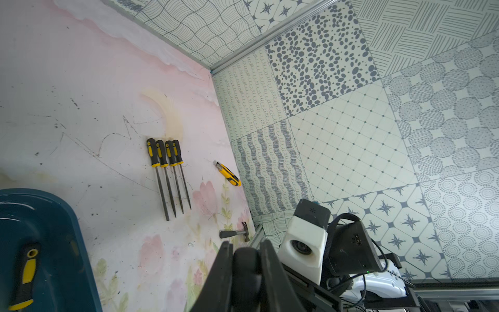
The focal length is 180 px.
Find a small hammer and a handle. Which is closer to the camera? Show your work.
Small hammer: at (224, 234), depth ≈ 54.9 cm
Handle: at (151, 143), depth ≈ 39.8 cm
Compare the depths: 39.8 < 54.9
Closer: handle
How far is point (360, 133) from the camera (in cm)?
64.4
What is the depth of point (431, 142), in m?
0.565
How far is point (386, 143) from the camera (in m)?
0.613
